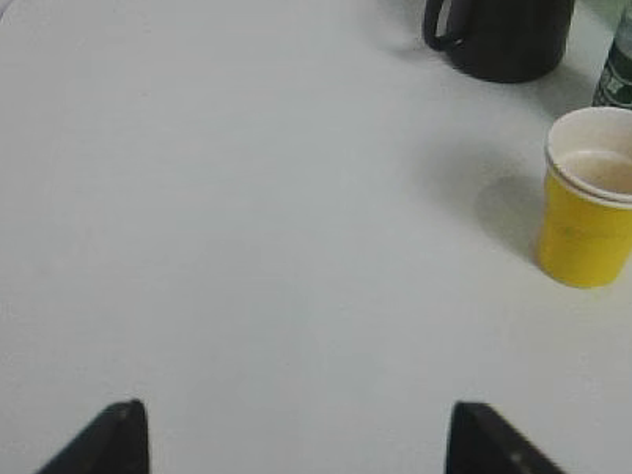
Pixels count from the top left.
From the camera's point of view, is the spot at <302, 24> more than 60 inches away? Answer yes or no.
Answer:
No.
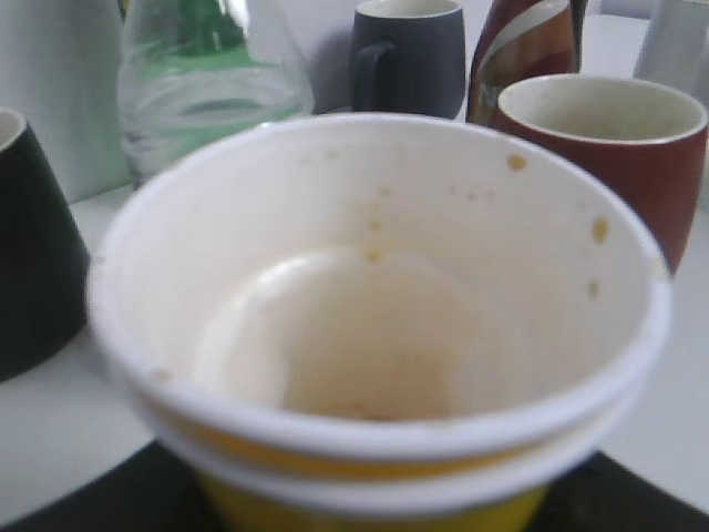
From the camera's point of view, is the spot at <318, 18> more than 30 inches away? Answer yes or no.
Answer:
No.
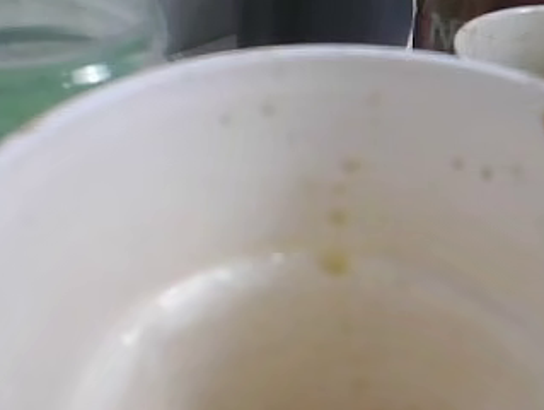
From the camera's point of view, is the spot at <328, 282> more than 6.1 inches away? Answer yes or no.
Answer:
No.
